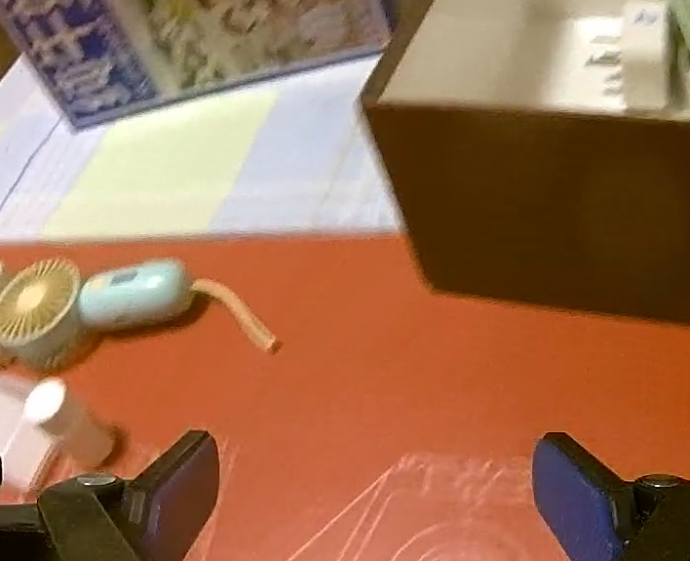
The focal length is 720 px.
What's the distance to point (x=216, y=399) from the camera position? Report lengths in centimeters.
The depth is 36 centimeters.
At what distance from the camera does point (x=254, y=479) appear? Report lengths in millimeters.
It's about 325 millimeters away.
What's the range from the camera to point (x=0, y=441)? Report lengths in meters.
I'd say 0.38 meters.
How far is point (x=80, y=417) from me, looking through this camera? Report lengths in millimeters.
Roughly 337 millimeters.
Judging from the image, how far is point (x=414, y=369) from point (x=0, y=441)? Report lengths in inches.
That's roughly 9 inches.
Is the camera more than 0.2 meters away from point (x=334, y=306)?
Yes
